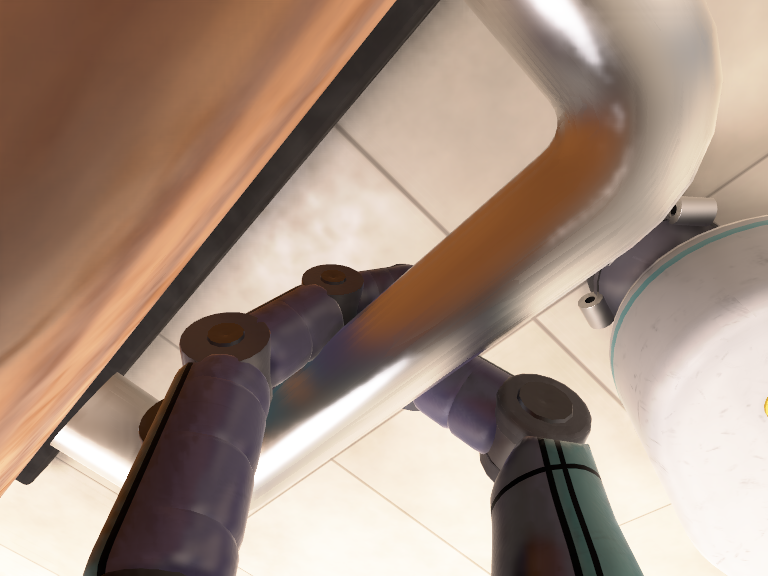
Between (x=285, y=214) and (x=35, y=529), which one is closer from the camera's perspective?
(x=285, y=214)

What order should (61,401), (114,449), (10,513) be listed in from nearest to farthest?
(114,449), (61,401), (10,513)

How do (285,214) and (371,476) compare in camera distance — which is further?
(371,476)

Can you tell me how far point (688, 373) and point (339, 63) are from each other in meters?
0.349

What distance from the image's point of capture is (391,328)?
6.2 centimetres

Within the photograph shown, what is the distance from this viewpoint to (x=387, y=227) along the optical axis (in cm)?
59.6

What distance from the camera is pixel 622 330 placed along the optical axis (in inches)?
17.06

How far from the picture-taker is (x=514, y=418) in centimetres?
6.2

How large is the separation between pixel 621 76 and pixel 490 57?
50.9 cm

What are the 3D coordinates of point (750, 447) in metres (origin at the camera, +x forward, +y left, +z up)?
(0.372, -0.301, -0.131)

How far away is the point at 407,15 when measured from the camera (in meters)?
0.427

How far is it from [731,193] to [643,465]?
1.496 ft

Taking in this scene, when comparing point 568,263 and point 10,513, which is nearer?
point 568,263

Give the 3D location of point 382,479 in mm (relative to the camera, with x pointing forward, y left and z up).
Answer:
(835, 3, -353)

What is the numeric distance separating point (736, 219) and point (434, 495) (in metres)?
0.643

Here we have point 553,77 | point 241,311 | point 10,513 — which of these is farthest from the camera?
point 10,513

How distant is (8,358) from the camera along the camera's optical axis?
0.084 metres

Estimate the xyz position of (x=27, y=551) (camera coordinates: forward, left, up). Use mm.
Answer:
(1121, 883, -652)

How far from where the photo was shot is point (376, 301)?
66 mm

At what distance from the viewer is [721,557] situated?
0.444 meters

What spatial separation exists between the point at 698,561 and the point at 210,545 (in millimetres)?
1110

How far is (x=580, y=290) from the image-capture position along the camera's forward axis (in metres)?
0.606

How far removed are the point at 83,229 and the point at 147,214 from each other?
2.5 cm
